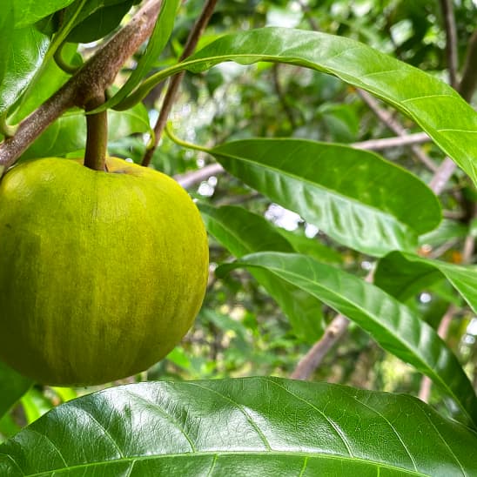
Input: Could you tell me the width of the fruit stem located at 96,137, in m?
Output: 0.007 m
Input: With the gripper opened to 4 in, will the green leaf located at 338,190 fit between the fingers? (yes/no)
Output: Yes
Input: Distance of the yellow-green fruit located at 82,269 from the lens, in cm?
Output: 31.2 cm
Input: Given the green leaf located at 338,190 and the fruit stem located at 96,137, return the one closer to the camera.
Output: The fruit stem
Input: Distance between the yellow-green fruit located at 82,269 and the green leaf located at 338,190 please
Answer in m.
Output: 0.212 m
